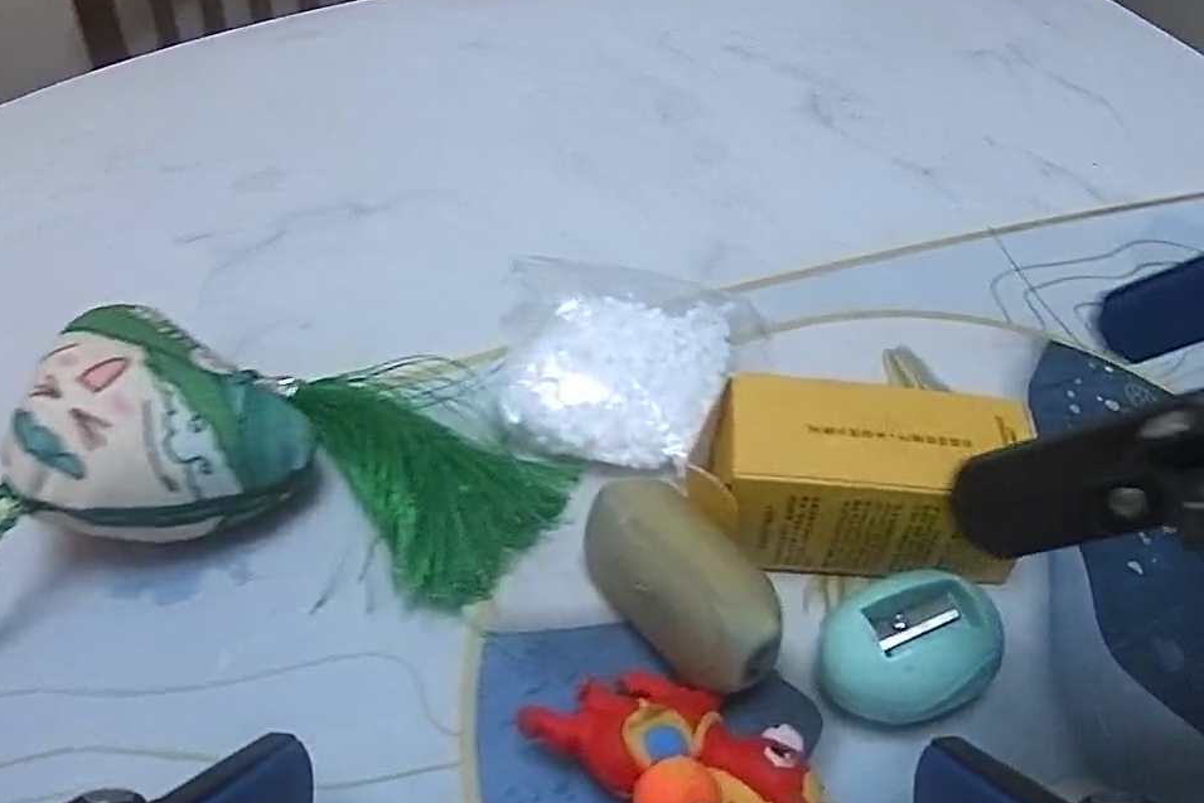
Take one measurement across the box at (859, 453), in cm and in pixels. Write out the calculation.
Real span ≈ 4.1 cm
Opposite edges: (849, 573), (866, 383)
Span in the image = √((866 - 849)² + (573 - 383)²) = 191 px
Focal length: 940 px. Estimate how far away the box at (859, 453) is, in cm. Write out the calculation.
Depth = focal length · real span / span in the image = 940 · 4.1 / 191 = 20.2 cm
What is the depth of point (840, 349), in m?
0.255
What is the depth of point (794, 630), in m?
0.198
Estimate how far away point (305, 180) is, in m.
0.308
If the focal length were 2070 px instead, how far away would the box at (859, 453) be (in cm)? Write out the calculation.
Depth = focal length · real span / span in the image = 2070 · 4.1 / 191 = 44.4 cm
